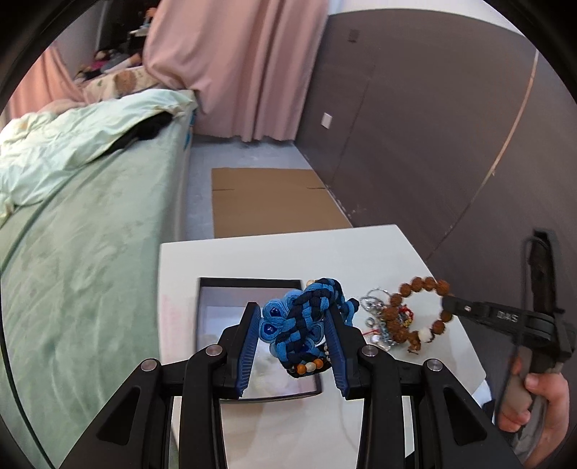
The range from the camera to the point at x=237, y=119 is 1372 millimeters.
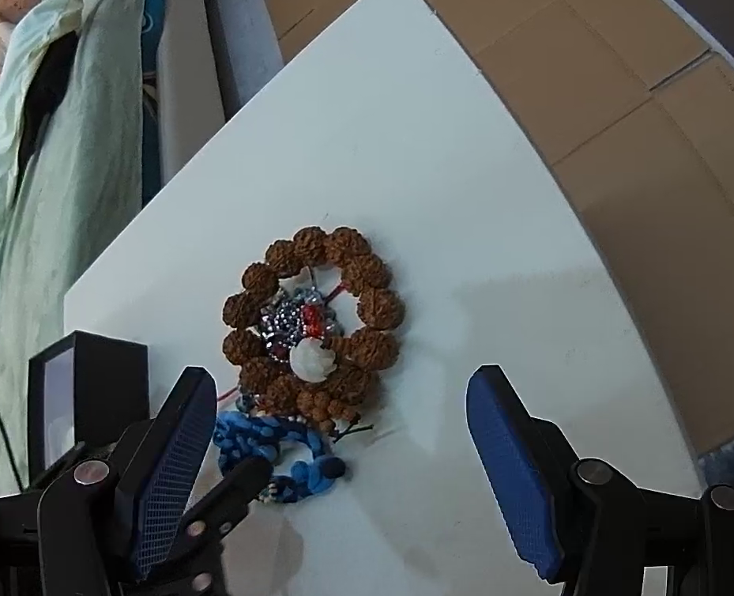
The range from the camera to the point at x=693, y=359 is 479 millimeters.
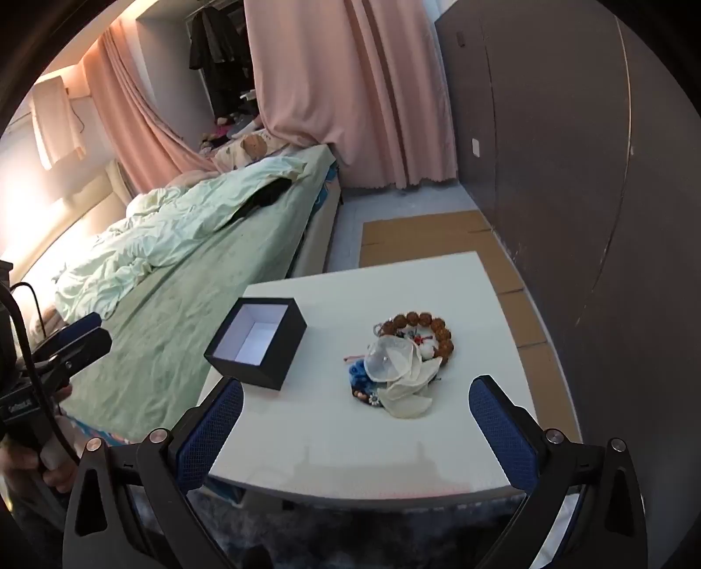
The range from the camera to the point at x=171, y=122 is 1441 millimeters.
